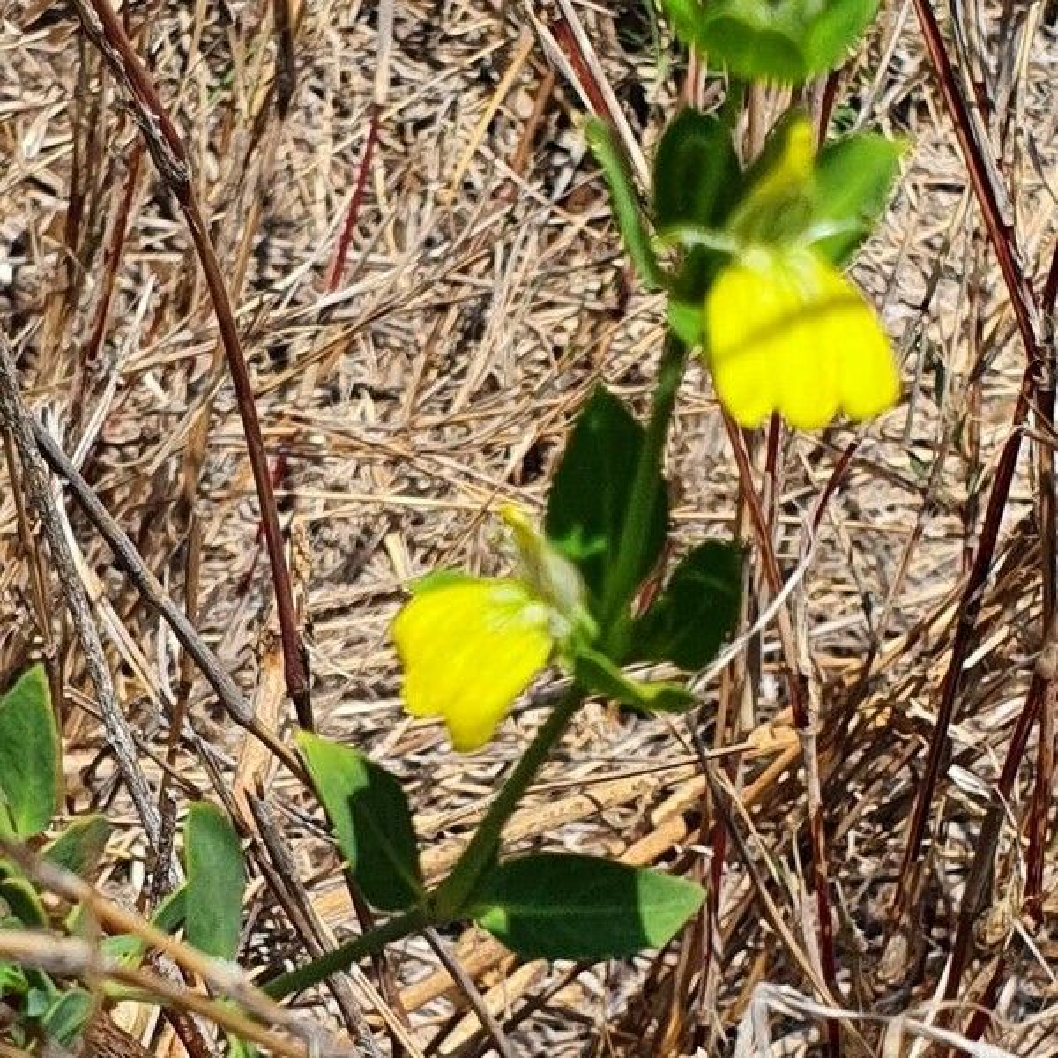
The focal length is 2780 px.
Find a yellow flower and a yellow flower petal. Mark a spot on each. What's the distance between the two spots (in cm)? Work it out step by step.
Yellow flower: at (487, 635), depth ≈ 20.9 cm
Yellow flower petal: at (796, 342), depth ≈ 19.3 cm
Difference in the image plane ≈ 3.0 cm
Depth difference = 20.9 − 19.3 = 1.6 cm
Distance = √(difference in the image plane² + depth difference²) = √(3.0² + 1.6²) = 3.4 cm
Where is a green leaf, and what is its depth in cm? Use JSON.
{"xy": [582, 907], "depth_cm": 23.1}
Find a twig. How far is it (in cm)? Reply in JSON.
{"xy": [157, 596], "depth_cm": 25.1}
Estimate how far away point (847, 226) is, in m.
0.20
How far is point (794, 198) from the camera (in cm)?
19.9
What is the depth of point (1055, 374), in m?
0.27
